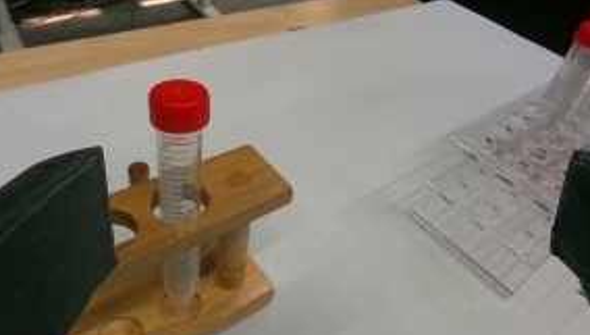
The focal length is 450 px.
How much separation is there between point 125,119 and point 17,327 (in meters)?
0.30

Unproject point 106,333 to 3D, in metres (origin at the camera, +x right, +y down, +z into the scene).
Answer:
(-0.086, 0.076, 0.207)

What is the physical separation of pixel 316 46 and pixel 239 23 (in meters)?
0.12

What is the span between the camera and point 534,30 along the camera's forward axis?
1.08 metres

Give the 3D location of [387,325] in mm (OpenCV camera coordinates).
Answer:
(50, 86, 249)

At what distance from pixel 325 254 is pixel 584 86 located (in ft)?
0.69

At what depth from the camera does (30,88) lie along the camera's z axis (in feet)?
1.16

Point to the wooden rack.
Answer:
[192, 263]

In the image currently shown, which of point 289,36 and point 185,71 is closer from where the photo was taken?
point 185,71

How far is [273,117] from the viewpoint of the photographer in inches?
14.73

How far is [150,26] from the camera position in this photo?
1723mm

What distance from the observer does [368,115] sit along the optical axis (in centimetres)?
39.7

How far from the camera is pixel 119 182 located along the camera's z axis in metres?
0.29

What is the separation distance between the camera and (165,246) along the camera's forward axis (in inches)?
6.47

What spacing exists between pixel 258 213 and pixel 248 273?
6.6 centimetres

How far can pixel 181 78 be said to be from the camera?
1.302 feet

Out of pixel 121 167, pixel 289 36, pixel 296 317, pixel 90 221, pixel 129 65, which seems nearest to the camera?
pixel 90 221

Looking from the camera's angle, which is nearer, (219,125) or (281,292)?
(281,292)
